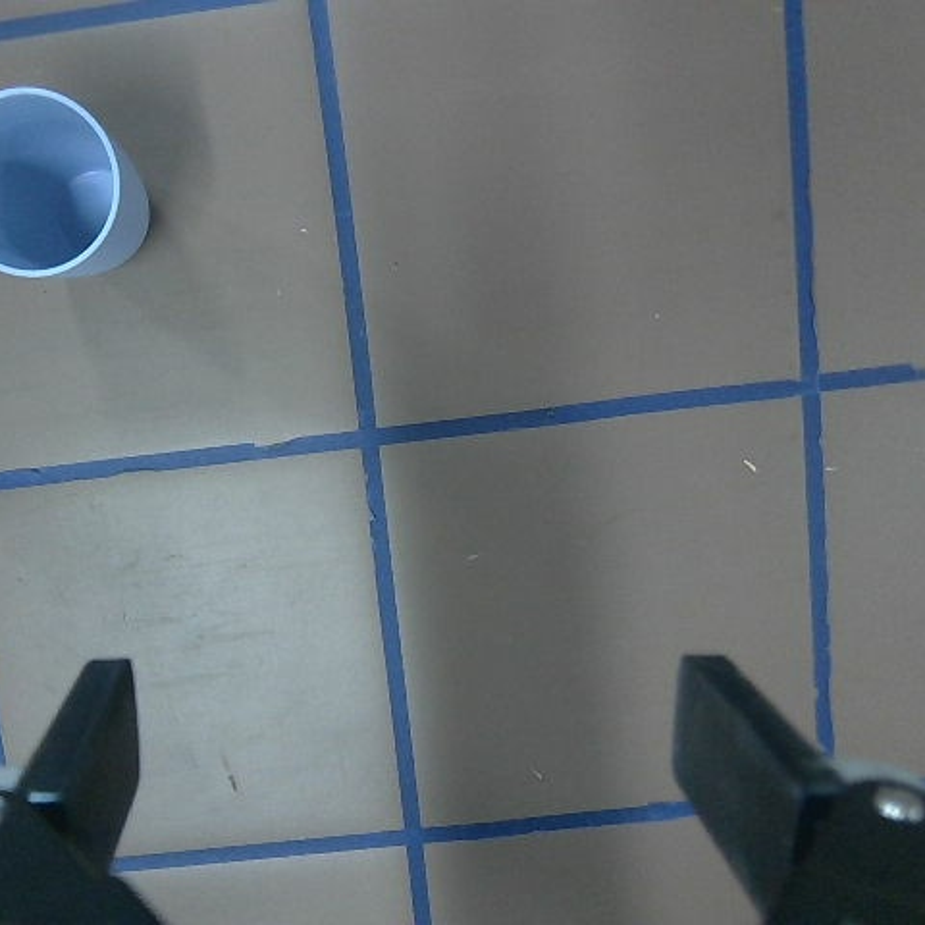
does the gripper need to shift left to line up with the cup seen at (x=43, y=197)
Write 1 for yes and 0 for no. 1
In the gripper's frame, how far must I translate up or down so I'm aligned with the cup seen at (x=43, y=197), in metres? You'd move 0.108 metres up.
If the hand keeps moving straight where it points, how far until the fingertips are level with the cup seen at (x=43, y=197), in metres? Close to 0.340 metres.
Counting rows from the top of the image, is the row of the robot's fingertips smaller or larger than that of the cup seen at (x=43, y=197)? The row number is larger for the robot's fingertips.
